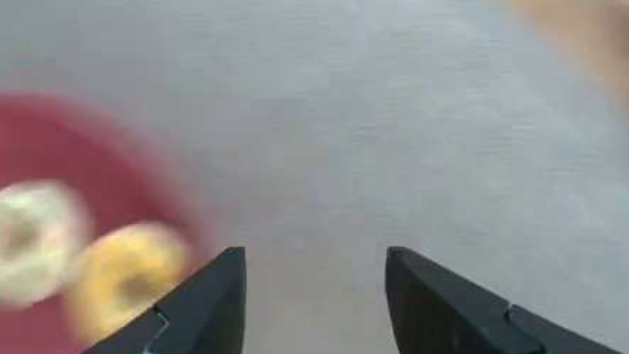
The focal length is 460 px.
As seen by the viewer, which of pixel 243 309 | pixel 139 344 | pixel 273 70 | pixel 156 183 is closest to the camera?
pixel 139 344

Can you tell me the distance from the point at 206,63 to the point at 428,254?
0.403 feet

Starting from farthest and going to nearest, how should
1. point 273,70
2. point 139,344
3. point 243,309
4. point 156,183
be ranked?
point 273,70 > point 156,183 > point 243,309 > point 139,344

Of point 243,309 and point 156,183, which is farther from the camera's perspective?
point 156,183

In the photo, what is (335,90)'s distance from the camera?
196mm

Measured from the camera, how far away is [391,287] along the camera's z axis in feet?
0.343

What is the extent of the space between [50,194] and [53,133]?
26 mm

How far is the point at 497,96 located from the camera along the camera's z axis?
0.193 m

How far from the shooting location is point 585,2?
0.195m

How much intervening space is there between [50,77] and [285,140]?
0.112 meters

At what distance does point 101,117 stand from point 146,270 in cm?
7.4

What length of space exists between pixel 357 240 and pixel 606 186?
9.9 centimetres

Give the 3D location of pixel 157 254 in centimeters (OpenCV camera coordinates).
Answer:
(-6.0, 3.0, 17.3)

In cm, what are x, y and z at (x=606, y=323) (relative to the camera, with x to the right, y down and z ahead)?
(11.2, 5.6, 18.2)

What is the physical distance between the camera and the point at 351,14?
199 millimetres

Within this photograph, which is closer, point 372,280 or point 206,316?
point 206,316

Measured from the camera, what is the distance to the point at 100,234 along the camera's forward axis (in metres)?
0.192

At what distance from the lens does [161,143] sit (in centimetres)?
19.8

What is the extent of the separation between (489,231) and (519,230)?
0.45 inches

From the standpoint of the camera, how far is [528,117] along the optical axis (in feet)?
0.628

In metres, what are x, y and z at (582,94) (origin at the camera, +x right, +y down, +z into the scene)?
(0.105, -0.032, 0.191)

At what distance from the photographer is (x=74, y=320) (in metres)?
0.190

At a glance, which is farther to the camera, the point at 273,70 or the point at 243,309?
the point at 273,70
